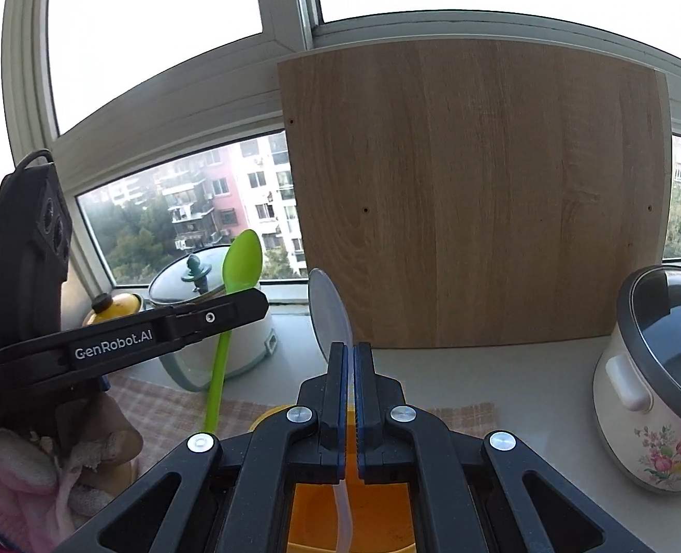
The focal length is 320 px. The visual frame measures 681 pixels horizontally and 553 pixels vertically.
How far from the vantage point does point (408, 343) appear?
44.4 centimetres

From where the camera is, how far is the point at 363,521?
0.809ft

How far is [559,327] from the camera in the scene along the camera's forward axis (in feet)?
1.248

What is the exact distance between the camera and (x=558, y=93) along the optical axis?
0.262 meters

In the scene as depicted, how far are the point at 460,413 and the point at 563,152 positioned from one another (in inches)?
13.26

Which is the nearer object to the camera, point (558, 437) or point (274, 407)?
point (558, 437)

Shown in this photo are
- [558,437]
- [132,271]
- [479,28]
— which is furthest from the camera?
[132,271]

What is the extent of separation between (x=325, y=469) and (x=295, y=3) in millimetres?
465

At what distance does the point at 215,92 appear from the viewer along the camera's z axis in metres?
0.375

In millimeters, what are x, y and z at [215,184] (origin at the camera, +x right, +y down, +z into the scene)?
(-230, -166, 535)

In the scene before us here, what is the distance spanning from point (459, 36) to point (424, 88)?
8.6 cm

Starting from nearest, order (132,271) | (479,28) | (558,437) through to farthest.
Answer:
(558,437), (479,28), (132,271)

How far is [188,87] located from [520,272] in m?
0.540

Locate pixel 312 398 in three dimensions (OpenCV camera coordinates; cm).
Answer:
(-0.9, 3.7, 9.2)

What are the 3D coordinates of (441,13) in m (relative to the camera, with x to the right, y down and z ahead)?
(0.136, -0.362, 0.310)

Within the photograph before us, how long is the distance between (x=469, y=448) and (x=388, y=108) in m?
0.347

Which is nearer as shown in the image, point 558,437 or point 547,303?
point 558,437

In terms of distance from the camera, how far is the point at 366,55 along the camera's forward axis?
30.0 centimetres

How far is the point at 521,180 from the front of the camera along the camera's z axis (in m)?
0.319

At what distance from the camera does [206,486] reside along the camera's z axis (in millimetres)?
55

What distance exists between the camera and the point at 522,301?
37.9 cm

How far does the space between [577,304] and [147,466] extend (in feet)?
2.080

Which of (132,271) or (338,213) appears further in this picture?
(132,271)
